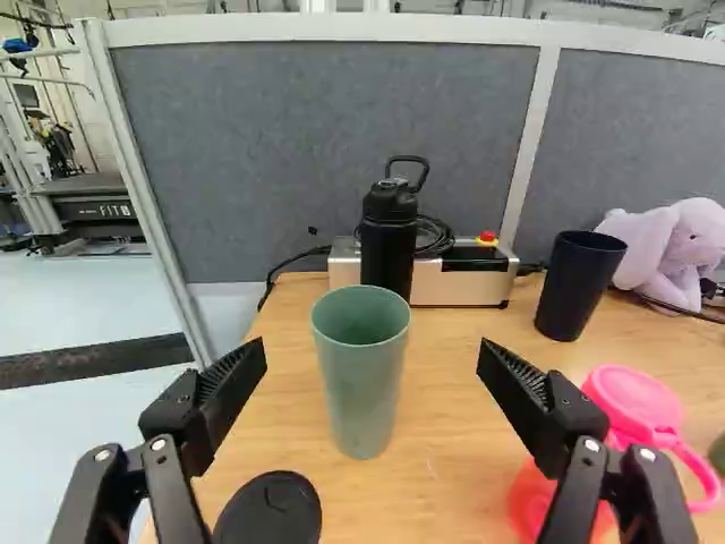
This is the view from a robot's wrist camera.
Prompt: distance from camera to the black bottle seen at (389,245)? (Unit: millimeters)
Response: 331 mm

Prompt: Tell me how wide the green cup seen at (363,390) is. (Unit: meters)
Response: 0.071 m

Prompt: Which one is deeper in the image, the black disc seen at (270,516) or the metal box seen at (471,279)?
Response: the metal box

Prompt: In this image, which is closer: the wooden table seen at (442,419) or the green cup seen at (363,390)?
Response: the green cup

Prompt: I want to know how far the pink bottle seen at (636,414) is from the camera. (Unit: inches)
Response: 5.8 in

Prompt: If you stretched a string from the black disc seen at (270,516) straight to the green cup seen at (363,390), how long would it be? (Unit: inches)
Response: 5.8 in

